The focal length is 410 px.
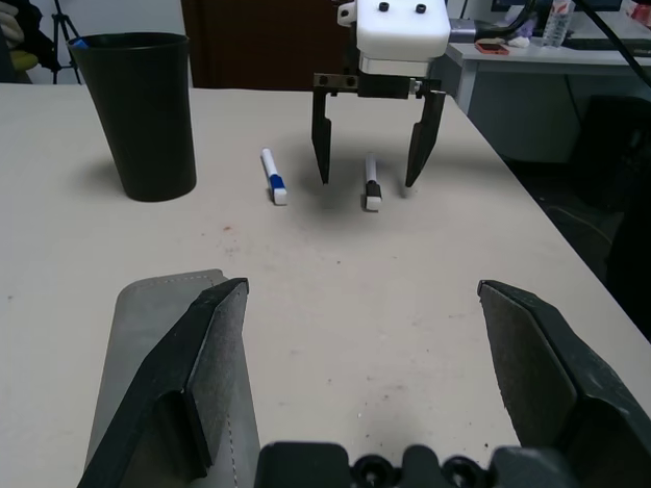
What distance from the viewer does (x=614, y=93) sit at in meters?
1.880

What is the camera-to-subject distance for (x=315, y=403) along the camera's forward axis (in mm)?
178

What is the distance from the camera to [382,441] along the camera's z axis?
6.44 inches

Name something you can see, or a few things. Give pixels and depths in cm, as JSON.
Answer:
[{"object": "case", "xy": [142, 318], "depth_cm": 18.1}]

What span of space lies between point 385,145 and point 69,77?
2.318 m

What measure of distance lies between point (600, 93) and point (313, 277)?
220.2cm

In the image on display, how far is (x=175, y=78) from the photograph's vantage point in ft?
0.955

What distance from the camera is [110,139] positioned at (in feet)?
1.003

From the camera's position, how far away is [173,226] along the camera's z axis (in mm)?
301

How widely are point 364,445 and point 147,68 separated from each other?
10.38 inches

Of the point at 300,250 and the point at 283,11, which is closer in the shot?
the point at 300,250

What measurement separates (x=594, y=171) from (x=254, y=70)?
65.27 inches

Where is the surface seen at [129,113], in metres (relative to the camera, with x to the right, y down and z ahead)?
(-0.138, -0.092, 0.286)

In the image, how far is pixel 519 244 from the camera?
285 millimetres

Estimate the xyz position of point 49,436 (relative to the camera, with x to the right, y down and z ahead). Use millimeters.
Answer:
(-113, 79, 163)

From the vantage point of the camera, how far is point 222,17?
5.845ft

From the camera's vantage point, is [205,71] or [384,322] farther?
[205,71]

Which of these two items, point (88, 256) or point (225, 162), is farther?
point (225, 162)
